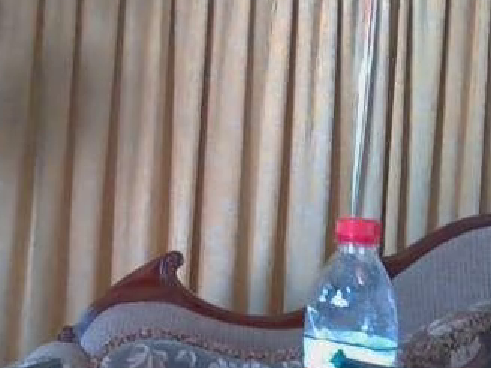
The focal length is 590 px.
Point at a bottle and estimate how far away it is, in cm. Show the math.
Location: (352, 308)
Opposite edges: (306, 317), (396, 319)
Apparent size = sqrt((396 - 306)**2 + (319 - 317)**2) = 90 px
Actual size ~ 6.3 cm
Distance = focal length * actual size / apparent size = 590 * 6.3 / 90 = 41.3 cm
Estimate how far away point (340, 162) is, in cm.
238.4
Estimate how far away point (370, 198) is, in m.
2.381
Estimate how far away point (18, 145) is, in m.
2.419
